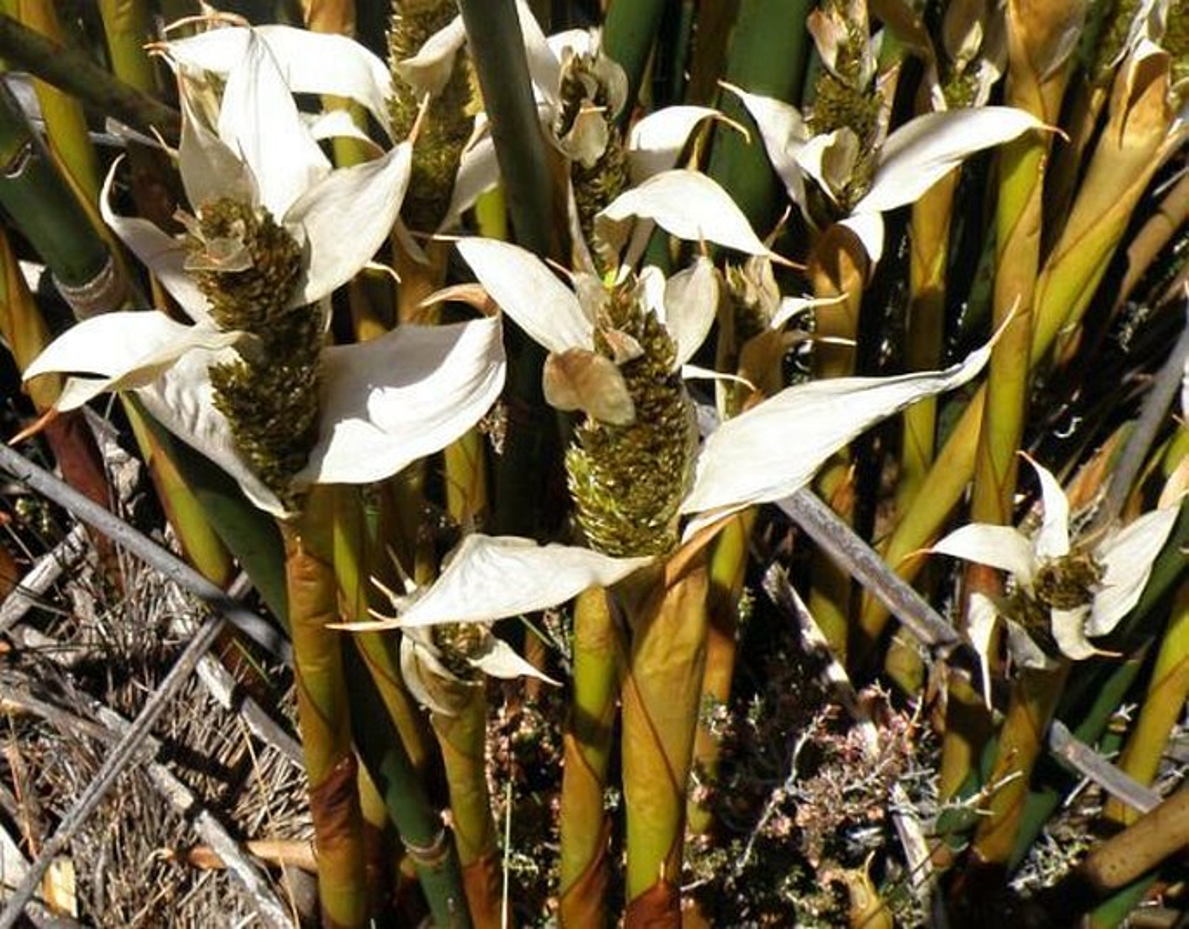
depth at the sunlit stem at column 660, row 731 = 20.8 in.
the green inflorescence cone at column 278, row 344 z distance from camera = 18.8 in.
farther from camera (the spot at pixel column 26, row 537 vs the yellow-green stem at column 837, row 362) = The spot at pixel column 26, row 537.
